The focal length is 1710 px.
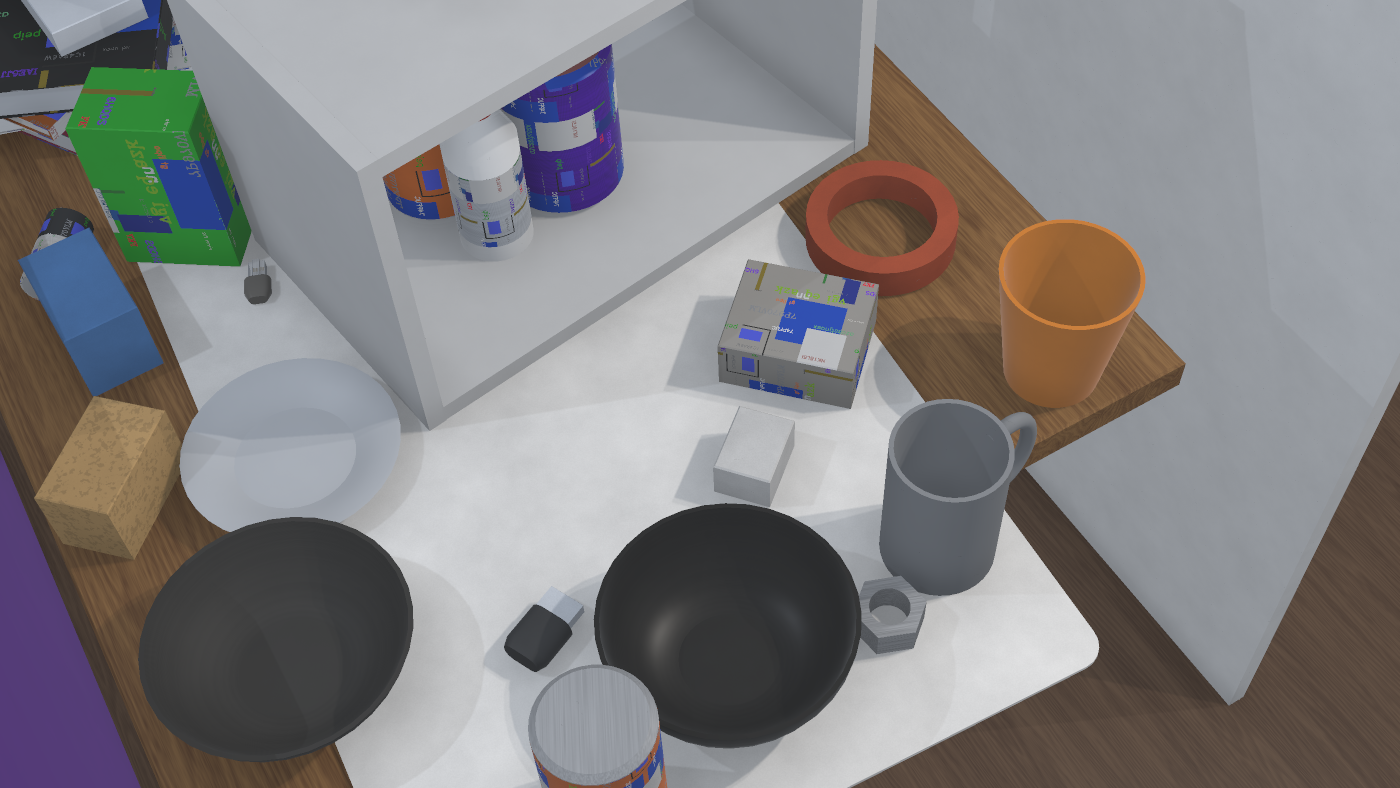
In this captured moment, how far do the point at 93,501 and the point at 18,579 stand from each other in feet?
2.206

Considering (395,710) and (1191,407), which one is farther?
(1191,407)

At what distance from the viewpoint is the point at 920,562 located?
100.5 centimetres

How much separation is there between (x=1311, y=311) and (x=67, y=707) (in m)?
1.127

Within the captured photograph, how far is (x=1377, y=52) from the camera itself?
1.186m

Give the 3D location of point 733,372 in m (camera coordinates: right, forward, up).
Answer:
(0.022, 1.117, 0.014)

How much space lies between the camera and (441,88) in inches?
37.64

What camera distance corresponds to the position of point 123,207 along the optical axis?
1.163 meters

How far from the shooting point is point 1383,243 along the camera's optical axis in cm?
126.7

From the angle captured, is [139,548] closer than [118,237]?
Yes

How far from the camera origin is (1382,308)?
130.0 cm

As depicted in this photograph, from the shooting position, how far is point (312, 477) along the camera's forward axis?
109.2 cm

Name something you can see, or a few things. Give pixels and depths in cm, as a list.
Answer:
- plug [543, 630]: 100.5 cm

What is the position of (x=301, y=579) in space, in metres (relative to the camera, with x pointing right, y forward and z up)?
(-0.242, 1.036, -0.113)

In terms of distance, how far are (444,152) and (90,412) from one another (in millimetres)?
277

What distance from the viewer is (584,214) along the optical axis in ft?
3.955

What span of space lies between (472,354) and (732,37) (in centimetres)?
34.3

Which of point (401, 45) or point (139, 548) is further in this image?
point (139, 548)
